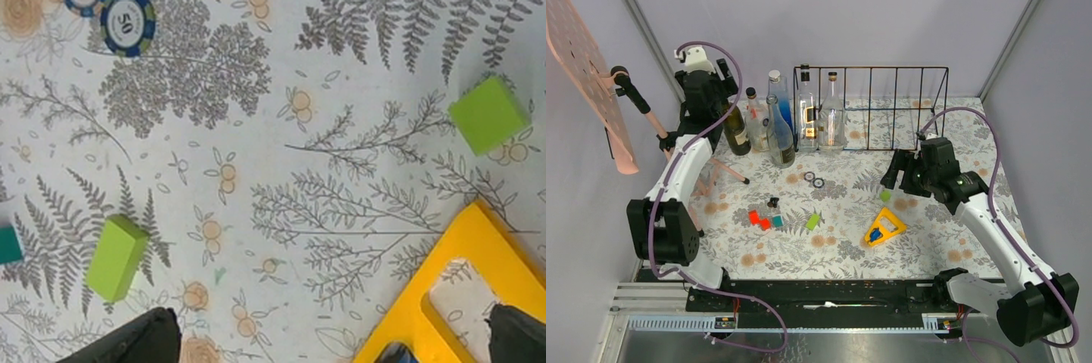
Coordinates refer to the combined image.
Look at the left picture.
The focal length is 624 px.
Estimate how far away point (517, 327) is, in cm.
12.9
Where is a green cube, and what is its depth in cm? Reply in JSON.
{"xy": [487, 113], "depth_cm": 26.8}
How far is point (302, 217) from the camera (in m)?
0.341
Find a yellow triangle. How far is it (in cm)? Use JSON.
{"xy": [497, 280], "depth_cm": 28.8}
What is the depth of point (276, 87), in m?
0.333
